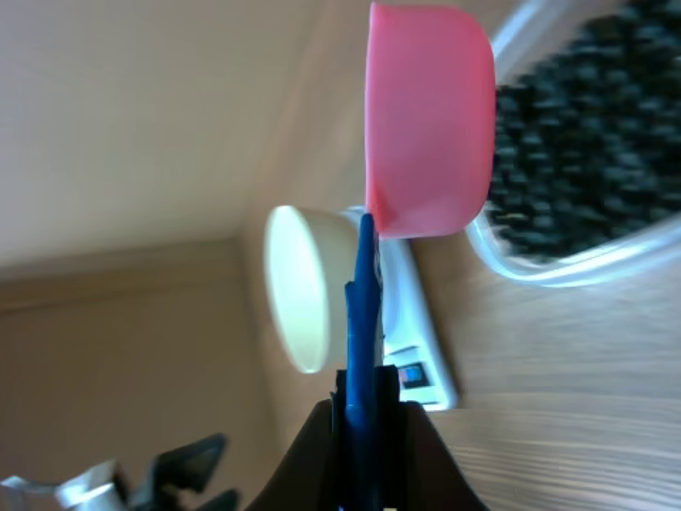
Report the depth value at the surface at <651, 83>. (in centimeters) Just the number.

17.5

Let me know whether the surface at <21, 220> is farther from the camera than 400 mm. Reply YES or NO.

YES

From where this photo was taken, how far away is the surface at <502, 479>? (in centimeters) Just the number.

36.6

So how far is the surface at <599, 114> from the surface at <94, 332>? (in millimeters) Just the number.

1166

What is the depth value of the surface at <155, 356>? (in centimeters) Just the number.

112.8

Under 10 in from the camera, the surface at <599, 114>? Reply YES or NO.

YES

